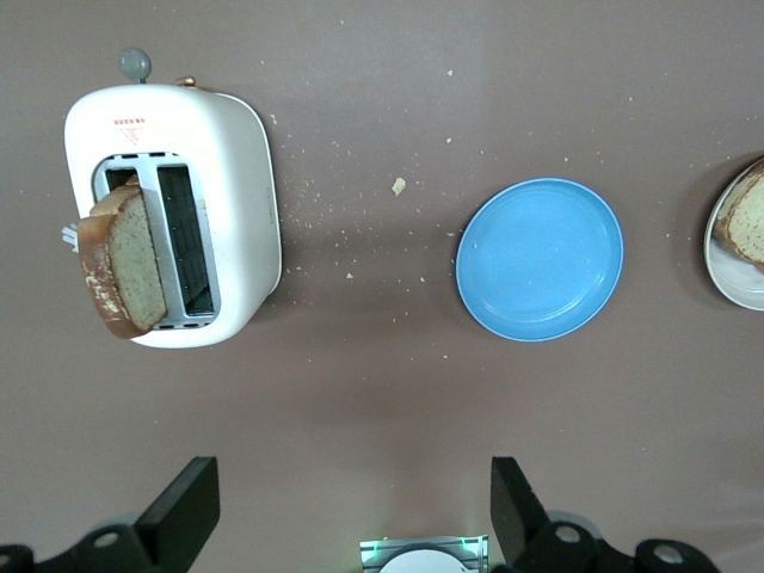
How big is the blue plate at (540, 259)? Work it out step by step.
Real span ≈ 19.6 cm
Opposite edges: (457, 259), (622, 259)
Span in pixels = 622 − 457 = 165 px
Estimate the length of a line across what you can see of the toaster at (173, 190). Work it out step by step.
Real span ≈ 21.6 cm
Opposite edges: (157, 84), (198, 345)
Span in pixels = √((198 − 157)² + (345 − 84)²) = 264 px
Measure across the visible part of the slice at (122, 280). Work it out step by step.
Real span ≈ 10.8 cm
Opposite edges: (105, 197), (134, 337)
Span in pixels = √((134 − 105)² + (337 − 197)²) = 143 px
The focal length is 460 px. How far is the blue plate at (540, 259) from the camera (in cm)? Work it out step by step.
Depth = focal length × real span / span in pixels = 460 × 19.6 / 165 = 54.6 cm
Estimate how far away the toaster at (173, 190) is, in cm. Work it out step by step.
Depth = focal length × real span / span in pixels = 460 × 21.6 / 264 = 37.6 cm
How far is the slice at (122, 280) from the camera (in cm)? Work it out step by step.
Depth = focal length × real span / span in pixels = 460 × 10.8 / 143 = 34.7 cm
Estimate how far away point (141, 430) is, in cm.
62.8
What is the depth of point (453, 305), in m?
0.582
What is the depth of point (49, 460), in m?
0.640
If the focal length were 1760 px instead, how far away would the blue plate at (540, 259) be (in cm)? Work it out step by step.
Depth = focal length × real span / span in pixels = 1760 × 19.6 / 165 = 209.1 cm
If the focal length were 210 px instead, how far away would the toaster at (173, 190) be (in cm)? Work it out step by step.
Depth = focal length × real span / span in pixels = 210 × 21.6 / 264 = 17.2 cm
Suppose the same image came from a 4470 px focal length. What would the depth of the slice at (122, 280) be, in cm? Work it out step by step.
Depth = focal length × real span / span in pixels = 4470 × 10.8 / 143 = 337.6 cm
